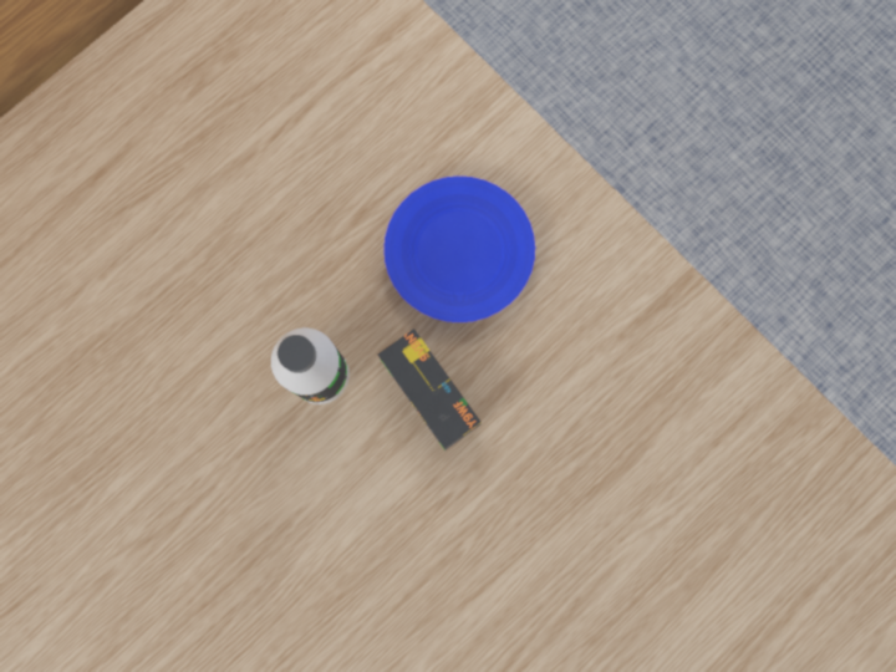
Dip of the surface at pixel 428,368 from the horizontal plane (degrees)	0°
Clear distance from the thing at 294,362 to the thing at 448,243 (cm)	7.7 cm
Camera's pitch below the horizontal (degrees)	80°
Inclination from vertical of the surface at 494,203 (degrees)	70°
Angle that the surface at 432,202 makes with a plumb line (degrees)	68°
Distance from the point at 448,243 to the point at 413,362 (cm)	12.9 cm
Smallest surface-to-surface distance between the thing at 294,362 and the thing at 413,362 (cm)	3.1 cm
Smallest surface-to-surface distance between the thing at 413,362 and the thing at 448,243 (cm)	1.9 cm
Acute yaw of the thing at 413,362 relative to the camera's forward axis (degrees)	31°
